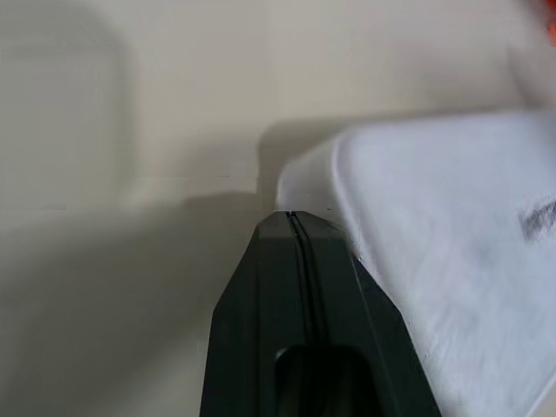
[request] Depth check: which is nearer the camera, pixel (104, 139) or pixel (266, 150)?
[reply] pixel (104, 139)
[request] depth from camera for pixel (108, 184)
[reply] about 0.087 m
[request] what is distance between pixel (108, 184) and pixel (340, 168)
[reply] about 0.052 m
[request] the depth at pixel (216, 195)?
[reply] about 0.101 m
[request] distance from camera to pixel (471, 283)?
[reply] about 0.103 m
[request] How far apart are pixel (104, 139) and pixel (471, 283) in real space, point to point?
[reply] about 0.095 m
